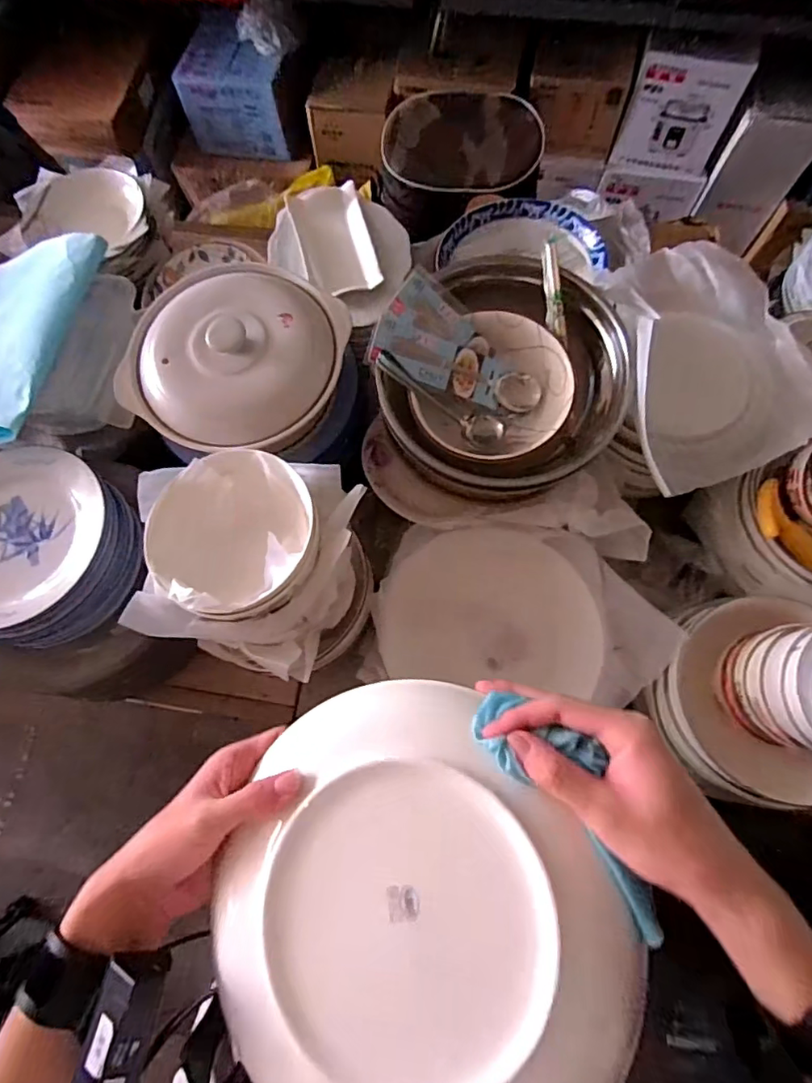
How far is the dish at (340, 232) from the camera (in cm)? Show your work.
Opposite edges: (317, 187), (349, 292)
True size ~ 15.5 cm
Apparent size = sqrt((349 - 317)**2 + (292 - 187)**2) = 110 px
Focal length ~ 540 px
Depth = focal length * true size / apparent size = 540 * 15.5 / 110 = 76.1 cm
